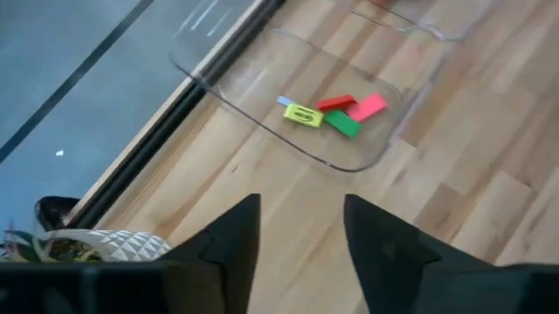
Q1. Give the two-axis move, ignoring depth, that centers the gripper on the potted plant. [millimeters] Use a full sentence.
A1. To face the potted plant head-on, the hand should translate 201 millimeters left and 100 millimeters down.

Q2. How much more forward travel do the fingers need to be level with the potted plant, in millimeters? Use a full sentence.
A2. Depth-wise, along the approach, the potted plant lies in front of the fingers by 110 millimeters.

